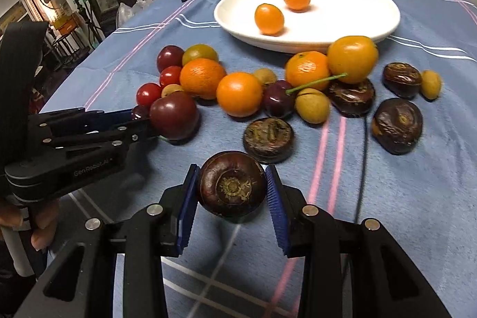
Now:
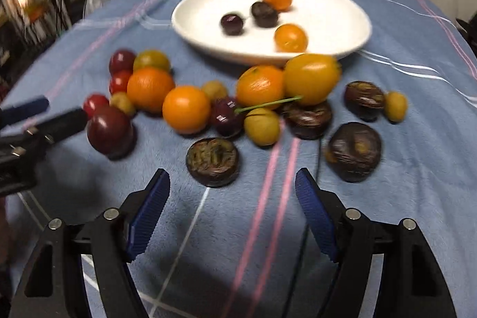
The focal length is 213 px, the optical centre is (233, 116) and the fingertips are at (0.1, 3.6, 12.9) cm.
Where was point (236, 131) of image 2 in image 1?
[287, 112]
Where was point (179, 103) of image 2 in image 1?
[233, 88]
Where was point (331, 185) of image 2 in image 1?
[379, 158]
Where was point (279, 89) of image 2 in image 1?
[325, 69]
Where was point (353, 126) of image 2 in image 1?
[394, 101]
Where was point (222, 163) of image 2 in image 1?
[279, 139]
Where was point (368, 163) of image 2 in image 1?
[411, 134]
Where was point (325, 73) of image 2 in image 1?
[365, 52]
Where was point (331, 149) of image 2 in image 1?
[376, 122]
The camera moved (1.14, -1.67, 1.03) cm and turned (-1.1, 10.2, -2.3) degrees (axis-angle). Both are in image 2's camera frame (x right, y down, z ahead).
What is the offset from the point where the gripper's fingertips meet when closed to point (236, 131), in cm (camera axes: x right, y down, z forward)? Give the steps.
Same point in image 1: (287, 112)
Lens distortion: small
Without the rotation = (287, 112) rotated by (1.1, -10.2, 2.3) degrees = (248, 109)
Disparity in y = 109 - 131 = -22 px
Pixels from centre = 109 - 116 = -7 px
Depth = (focal length · move down - pixels from centre · move ahead) / disparity = (213 · (-1.67) - (-7) · 1.03) / (-22) = (-355.71 - (-7.21)) / (-22) = -348.5 / (-22) = 15.8 cm
Right of the camera = (x - centre x) · depth / focal length = (236 - 233) · 15.8 / 213 = 0.2 cm
Down from the camera = (y - centre y) · depth / focal length = (131 - 116) · 15.8 / 213 = 1.1 cm
Offset = (right, down, depth) - fingertips = (0.2, 1.1, 15.8) - (0.1, 3.6, 12.9) = (0.1, -2.5, 2.9) cm
Is that point where the fingertips would close? no
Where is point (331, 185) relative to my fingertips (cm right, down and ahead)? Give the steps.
Same point in image 1: (379, 158)
Lens distortion: noticeable, but triangulation still works here
Without the rotation = (379, 158) rotated by (1.1, -10.2, 2.3) degrees = (327, 155)
Disparity in y = 155 - 185 = -30 px
Pixels from centre = 155 - 116 = 39 px
Depth = (focal length · move down - pixels from centre · move ahead) / disparity = (213 · (-1.67) - 39 · 1.03) / (-30) = (-355.71 - 40.17) / (-30) = -395.88 / (-30) = 13.2 cm
Right of the camera ≈ 6.9 cm
Down from the camera ≈ 4.9 cm
Offset = (right, down, depth) - fingertips = (6.9, 4.9, 13.2) - (0.1, 3.6, 12.9) = (6.8, 1.3, 0.3) cm
Is that point where the fingertips would close? no
